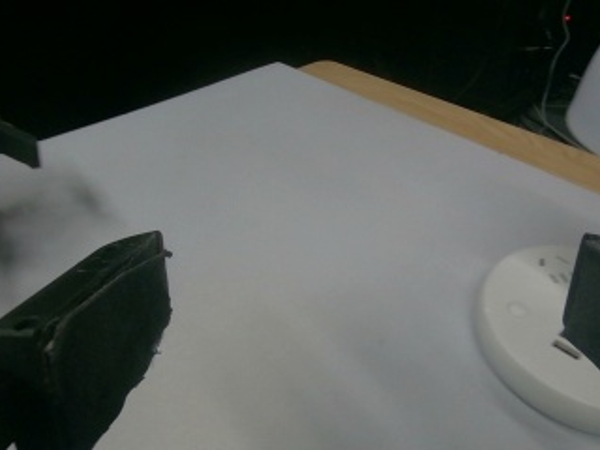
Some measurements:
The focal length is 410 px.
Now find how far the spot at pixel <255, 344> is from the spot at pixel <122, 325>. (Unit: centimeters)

Straight line: 20.3 centimeters.

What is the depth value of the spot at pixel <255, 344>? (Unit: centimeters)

Estimated at 26.6 centimeters.

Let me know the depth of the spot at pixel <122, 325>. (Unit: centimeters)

Around 7.2 centimeters.

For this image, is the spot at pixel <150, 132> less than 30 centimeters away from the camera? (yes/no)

no

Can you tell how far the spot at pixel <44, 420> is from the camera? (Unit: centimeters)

5.8 centimeters.

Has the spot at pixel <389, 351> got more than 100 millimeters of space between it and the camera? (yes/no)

yes

